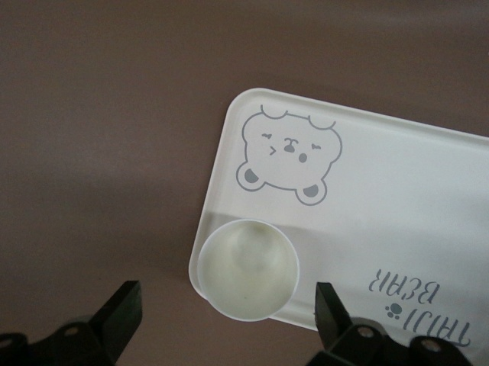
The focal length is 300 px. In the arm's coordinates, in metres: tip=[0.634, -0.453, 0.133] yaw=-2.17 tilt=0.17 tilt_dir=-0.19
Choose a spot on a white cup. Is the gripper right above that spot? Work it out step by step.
White cup: pixel (248, 261)
Spot straight below the gripper: (246, 255)
Offset right in the image: about 0.003 m
Offset up in the image: about -0.006 m
Image right, in the arm's axes = (cos(yaw), sin(yaw)) = (cos(-2.17), sin(-2.17)) = (-0.564, -0.826)
Image up, in the arm's axes = (-sin(yaw), cos(yaw)) = (0.826, -0.564)
Move = offset right * image right + offset up * image up = 0.003 * (-0.564, -0.826) + (-0.006) * (0.826, -0.564) = (-0.007, 0.001) m
Goal = tip + move = (0.634, -0.453) + (-0.007, 0.001) = (0.627, -0.452) m
Distance to move = sqrt((-0.007)^2 + 0.001^2) = 0.007 m
Lined up (within 0.02 m)? 0.007 < 0.02, so yes
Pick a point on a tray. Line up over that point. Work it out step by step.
Tray: pixel (377, 197)
Spot straight below the gripper: (246, 255)
Offset right in the image: about 0.133 m
Offset up in the image: about 0.057 m
Image right, in the arm's axes = (cos(yaw), sin(yaw)) = (cos(-2.17), sin(-2.17)) = (-0.564, -0.826)
Image up, in the arm's axes = (-sin(yaw), cos(yaw)) = (0.826, -0.564)
Move = offset right * image right + offset up * image up = 0.133 * (-0.564, -0.826) + 0.057 * (0.826, -0.564) = (-0.028, -0.142) m
Goal = tip + move = (0.634, -0.453) + (-0.028, -0.142) = (0.606, -0.595) m
Distance to move = sqrt((-0.028)^2 + (-0.142)^2) = 0.145 m
Lined up already (within 0.02 m)? 0.145 >= 0.02, so no
